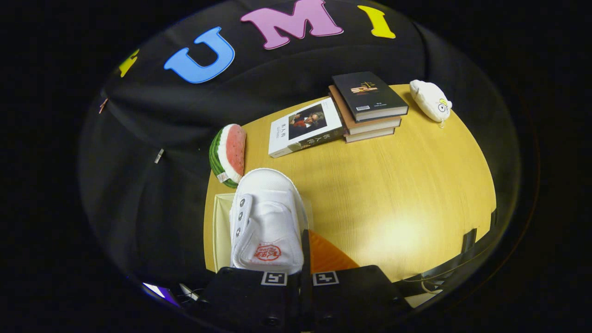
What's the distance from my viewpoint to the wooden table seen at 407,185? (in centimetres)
33.5 cm
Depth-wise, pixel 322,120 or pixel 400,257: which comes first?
pixel 400,257
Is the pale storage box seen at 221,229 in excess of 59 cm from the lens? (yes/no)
no
